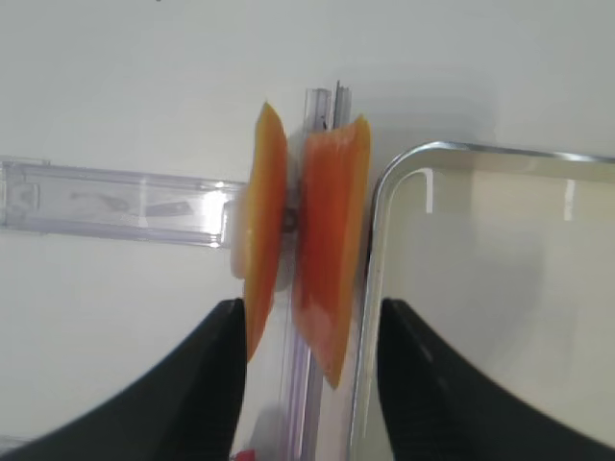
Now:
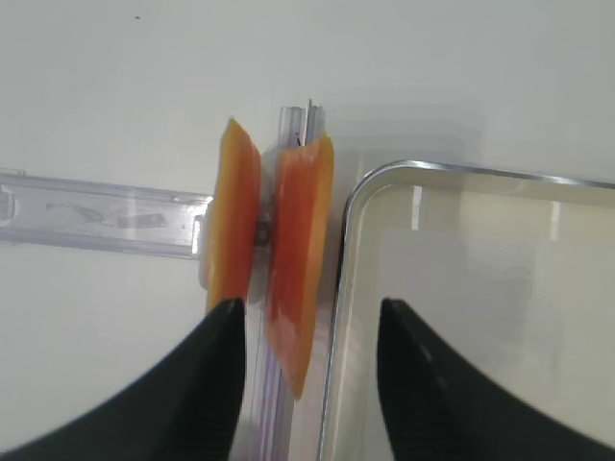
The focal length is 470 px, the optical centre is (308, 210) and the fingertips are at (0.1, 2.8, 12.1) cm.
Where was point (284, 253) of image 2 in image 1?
[315, 239]
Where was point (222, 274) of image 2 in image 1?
[257, 262]
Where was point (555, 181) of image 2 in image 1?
[568, 159]
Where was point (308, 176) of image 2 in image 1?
[343, 160]
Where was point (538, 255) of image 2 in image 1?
[553, 236]
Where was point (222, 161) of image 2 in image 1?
[257, 147]
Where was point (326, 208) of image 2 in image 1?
[363, 193]
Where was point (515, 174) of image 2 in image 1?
[531, 152]
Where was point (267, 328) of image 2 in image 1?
[296, 316]
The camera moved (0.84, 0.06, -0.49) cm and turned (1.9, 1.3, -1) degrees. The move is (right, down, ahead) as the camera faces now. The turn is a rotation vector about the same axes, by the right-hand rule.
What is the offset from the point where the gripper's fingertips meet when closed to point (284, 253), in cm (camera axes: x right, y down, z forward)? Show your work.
Same point in image 1: (315, 239)
Lens distortion: small
With the camera's turn undone = (315, 239) rotated by (-1.9, -1.3, 1) degrees = (304, 255)
Shift in x = 304 - 284 = 20 px
Pixels from centre = 304 - 308 = -4 px
Depth = (focal length × move right - pixels from centre × move ahead) / shift = (470 × 0.84 - (-4) × (-0.49)) / 20 = (394.8 - 1.96) / 20 = 392.84 / 20 = 19.6 cm
Right of the camera = (x - centre x) × depth / focal length = (284 - 308) × 19.6 / 470 = -1.0 cm
Down from the camera = (y - centre y) × depth / focal length = (253 - 210) × 19.6 / 470 = 1.8 cm
Offset = (right, down, depth) - fingertips = (-1.0, 1.8, 19.6) - (0.1, 2.8, 12.1) = (-1.1, -1.0, 7.5) cm
Between the fingers? no
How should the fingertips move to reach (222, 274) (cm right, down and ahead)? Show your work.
Same point in image 1: (257, 262)
Lens distortion: small
With the camera's turn undone = (257, 262) rotated by (-1.9, -1.3, 1) degrees = (245, 277)
Shift in x = 245 - 222 = 23 px
Pixels from centre = 245 - 308 = -63 px
Depth = (focal length × move right - pixels from centre × move ahead) / shift = (470 × 0.84 - (-63) × (-0.49)) / 23 = (394.8 - 30.87) / 23 = 363.93 / 23 = 15.8 cm
Right of the camera = (x - centre x) × depth / focal length = (222 - 308) × 15.8 / 470 = -2.9 cm
Down from the camera = (y - centre y) × depth / focal length = (274 - 210) × 15.8 / 470 = 2.2 cm
Offset = (right, down, depth) - fingertips = (-2.9, 2.2, 15.8) - (0.1, 2.8, 12.1) = (-3.0, -0.6, 3.7) cm
Between the fingers? no
